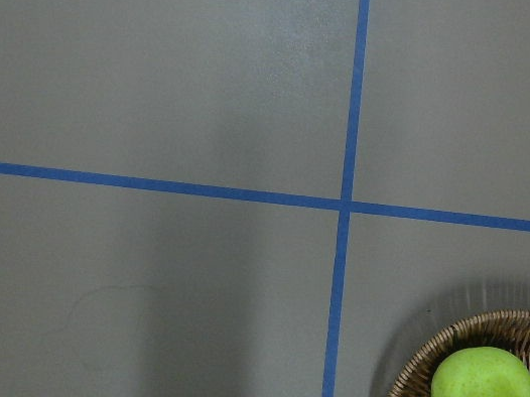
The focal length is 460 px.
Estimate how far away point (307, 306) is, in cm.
40.9
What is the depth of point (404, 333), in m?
0.41
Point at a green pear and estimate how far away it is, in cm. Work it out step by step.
Pixel: (481, 371)
Edge pixels: (435, 371), (528, 371)
Apparent span = 528 - 435 = 93 px
True span ≈ 6.7 cm
Distance = focal length · true span / apparent span = 460 · 6.7 / 93 = 33.1 cm
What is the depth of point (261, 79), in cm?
44.7
